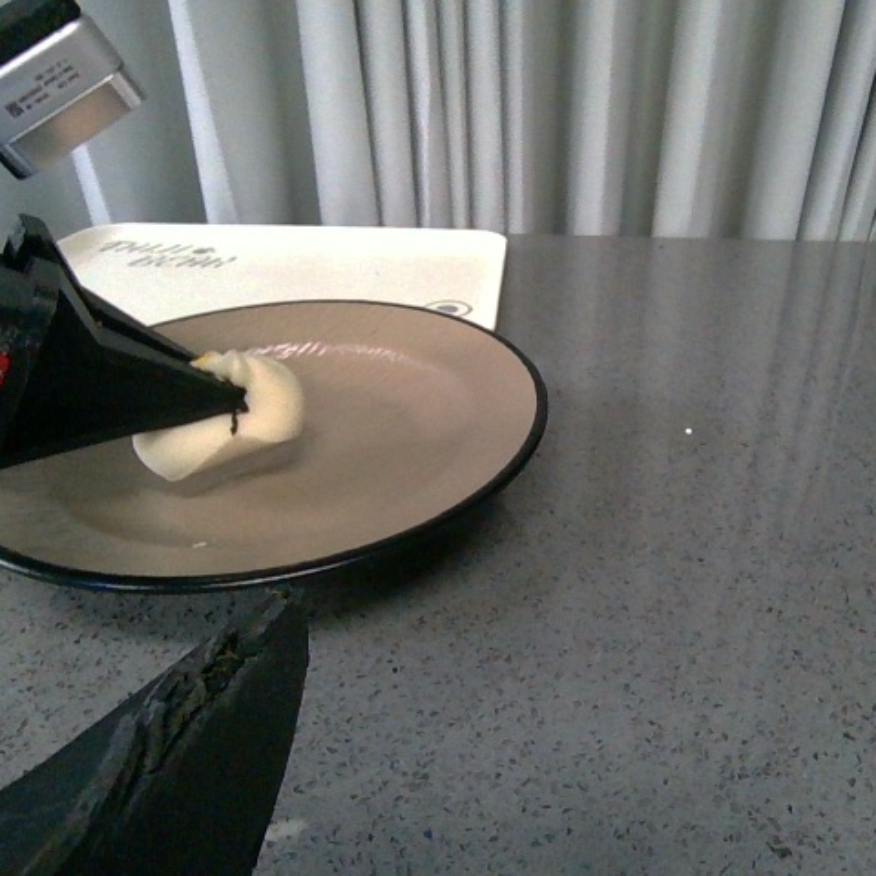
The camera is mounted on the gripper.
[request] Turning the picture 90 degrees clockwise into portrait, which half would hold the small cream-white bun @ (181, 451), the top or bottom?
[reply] top
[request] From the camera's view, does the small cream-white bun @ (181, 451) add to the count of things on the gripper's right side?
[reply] no
